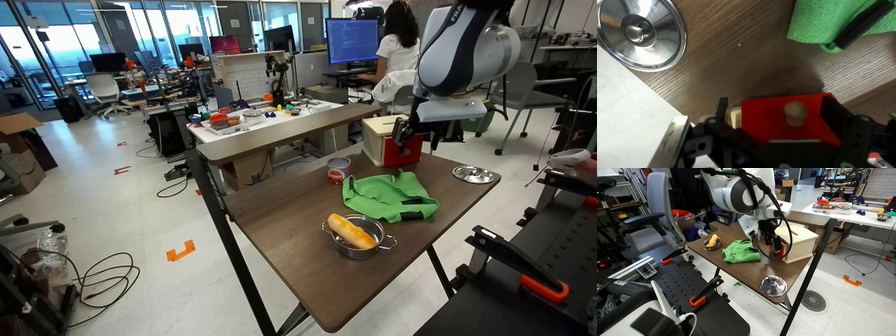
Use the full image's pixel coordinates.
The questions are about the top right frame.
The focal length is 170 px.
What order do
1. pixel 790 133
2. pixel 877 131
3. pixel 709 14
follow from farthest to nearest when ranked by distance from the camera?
pixel 709 14 > pixel 790 133 > pixel 877 131

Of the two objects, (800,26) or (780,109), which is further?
(780,109)

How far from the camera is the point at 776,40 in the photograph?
0.636 feet

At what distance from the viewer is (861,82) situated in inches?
8.71

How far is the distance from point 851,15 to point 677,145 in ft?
0.599

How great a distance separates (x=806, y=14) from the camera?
0.528ft

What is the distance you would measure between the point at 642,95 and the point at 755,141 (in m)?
1.202

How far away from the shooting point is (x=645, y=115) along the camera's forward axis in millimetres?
1175

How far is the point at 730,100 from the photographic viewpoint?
0.239m

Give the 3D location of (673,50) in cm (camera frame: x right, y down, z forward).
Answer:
(-8.5, -4.0, 19.9)

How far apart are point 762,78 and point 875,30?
0.410 feet

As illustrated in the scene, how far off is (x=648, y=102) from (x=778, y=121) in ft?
3.811

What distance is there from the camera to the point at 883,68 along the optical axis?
21.1 cm

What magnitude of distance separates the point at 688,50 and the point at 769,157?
6.57 inches

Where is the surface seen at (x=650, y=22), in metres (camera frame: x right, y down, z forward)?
(-0.102, -0.066, 0.182)

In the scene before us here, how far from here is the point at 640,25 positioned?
7.23 inches

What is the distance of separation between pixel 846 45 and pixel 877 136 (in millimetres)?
87

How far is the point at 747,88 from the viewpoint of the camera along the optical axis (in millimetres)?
229

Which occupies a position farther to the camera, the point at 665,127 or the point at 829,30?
the point at 665,127

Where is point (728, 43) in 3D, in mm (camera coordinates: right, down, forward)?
(-21, -47, 197)

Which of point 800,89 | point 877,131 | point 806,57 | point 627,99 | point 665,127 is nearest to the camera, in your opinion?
point 877,131

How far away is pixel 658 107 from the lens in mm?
1137

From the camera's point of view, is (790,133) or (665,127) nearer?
(790,133)
